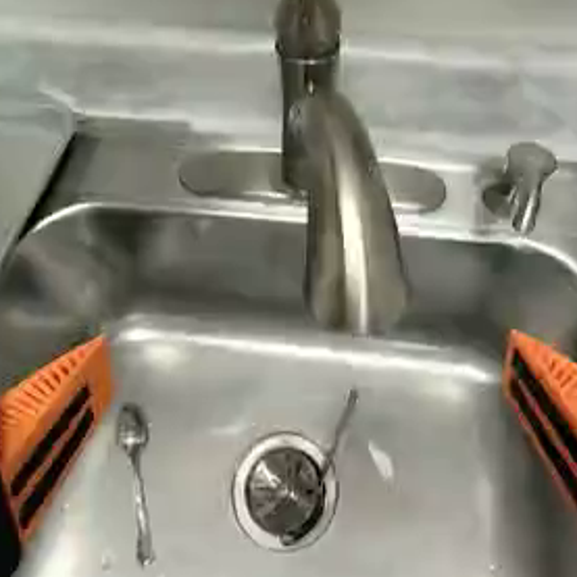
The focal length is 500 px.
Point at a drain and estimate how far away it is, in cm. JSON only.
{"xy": [282, 492], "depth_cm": 52.4}
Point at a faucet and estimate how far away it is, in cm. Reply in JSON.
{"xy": [357, 290], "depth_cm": 22.6}
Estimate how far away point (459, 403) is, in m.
0.554
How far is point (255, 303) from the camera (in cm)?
57.2
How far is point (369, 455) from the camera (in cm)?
53.6
